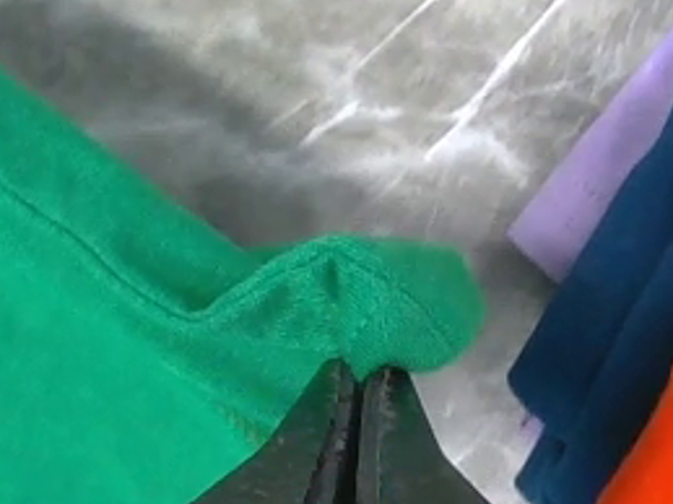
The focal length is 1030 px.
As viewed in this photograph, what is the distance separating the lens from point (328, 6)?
21.6cm

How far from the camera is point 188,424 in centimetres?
23.1

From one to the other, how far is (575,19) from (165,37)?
8.8cm

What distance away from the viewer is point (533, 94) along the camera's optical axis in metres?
0.224

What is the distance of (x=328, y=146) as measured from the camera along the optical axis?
0.225m

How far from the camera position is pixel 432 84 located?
222 mm

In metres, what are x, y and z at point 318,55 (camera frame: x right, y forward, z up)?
(-0.004, 0.219, 0.042)

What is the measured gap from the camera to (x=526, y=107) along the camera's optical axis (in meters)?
0.224

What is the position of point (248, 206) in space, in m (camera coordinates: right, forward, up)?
(-0.019, 0.228, 0.010)

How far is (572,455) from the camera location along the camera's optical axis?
19.8 cm

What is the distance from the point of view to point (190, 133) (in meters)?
0.223

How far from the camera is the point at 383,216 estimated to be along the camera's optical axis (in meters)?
0.230

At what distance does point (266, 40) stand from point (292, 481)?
137 millimetres

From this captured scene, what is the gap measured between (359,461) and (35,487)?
0.154 metres

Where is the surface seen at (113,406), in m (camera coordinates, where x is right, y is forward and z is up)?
(-0.050, 0.232, -0.035)

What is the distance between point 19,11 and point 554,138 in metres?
0.117
